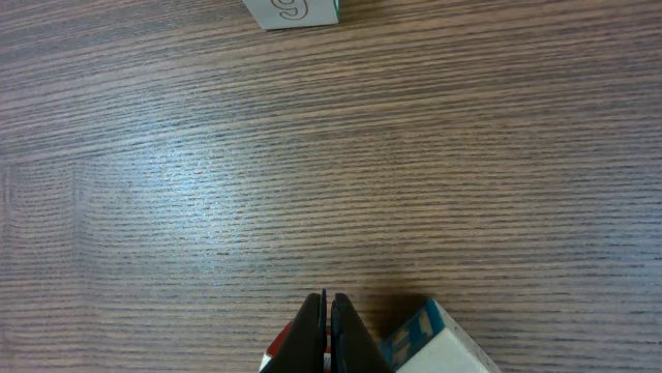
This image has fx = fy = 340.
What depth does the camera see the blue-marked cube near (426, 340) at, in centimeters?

9.0 cm.

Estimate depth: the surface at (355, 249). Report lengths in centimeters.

12.2 cm.

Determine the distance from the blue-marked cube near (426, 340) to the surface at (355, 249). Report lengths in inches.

1.6 in.

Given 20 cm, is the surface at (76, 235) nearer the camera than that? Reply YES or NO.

YES.

